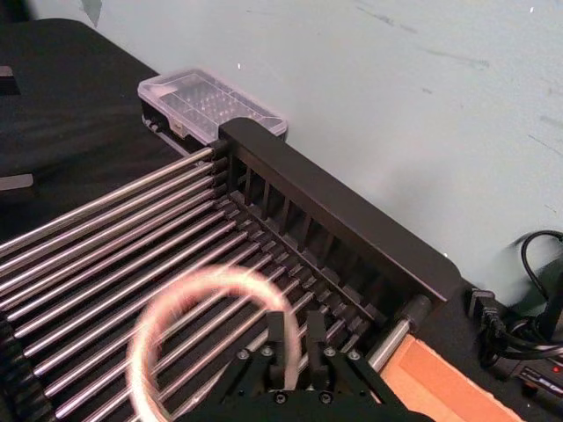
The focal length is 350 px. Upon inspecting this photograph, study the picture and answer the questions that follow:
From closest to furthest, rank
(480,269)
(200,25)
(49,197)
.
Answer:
1. (480,269)
2. (49,197)
3. (200,25)

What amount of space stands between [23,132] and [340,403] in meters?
0.446

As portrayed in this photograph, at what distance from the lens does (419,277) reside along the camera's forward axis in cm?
21.0

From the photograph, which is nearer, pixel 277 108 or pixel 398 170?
pixel 398 170

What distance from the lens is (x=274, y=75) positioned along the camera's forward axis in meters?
0.363

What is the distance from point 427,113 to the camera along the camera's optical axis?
27.1cm

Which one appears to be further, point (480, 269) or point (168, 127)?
point (168, 127)

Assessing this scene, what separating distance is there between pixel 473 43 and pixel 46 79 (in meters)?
0.517

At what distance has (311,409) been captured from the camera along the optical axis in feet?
0.382

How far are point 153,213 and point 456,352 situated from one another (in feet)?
0.882

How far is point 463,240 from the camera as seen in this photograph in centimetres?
30.5

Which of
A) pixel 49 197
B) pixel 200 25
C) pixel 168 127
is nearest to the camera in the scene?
pixel 49 197

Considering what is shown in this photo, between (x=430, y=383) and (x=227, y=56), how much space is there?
38.3 cm

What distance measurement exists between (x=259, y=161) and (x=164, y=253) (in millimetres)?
113

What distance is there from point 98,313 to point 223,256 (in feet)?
0.335

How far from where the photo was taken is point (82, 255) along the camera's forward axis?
10.14 inches

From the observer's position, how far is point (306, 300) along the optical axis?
0.900ft

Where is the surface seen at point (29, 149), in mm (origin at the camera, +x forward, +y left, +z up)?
(373, 276, 73)

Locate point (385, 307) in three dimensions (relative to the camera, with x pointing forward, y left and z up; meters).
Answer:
(0.254, -0.075, -0.067)

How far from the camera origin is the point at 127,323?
252 mm

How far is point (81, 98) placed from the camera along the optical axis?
0.448m

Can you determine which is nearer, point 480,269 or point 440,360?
point 440,360

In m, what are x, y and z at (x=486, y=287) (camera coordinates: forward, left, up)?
(0.313, -0.184, -0.065)
